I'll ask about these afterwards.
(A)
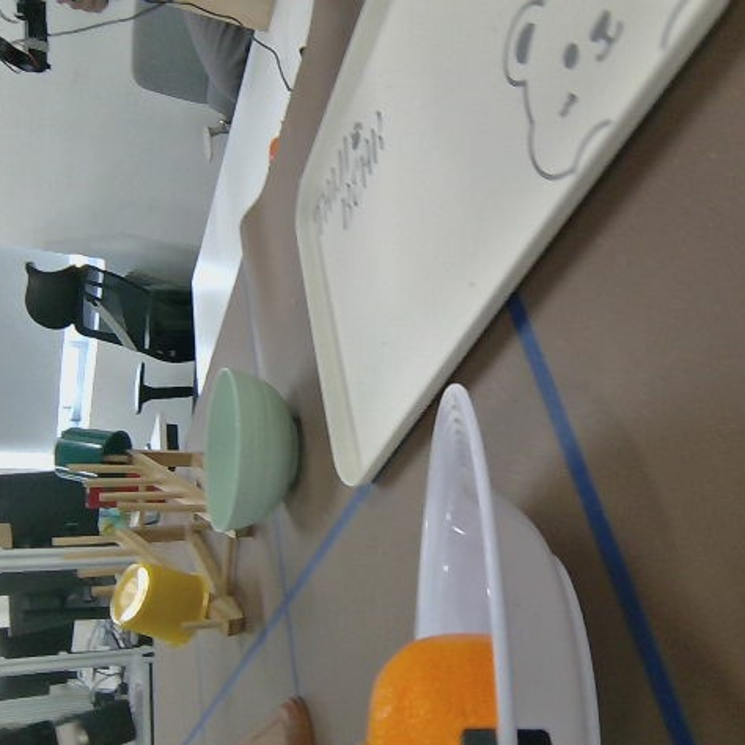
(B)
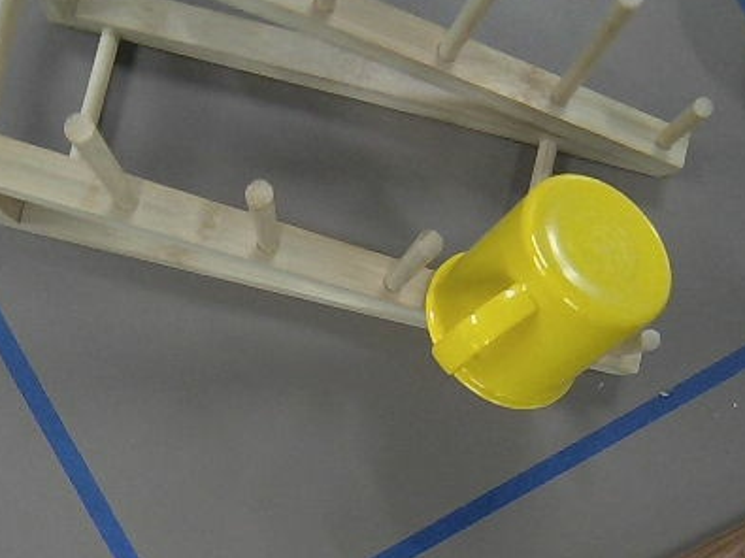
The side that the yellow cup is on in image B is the right.
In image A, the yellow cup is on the left.
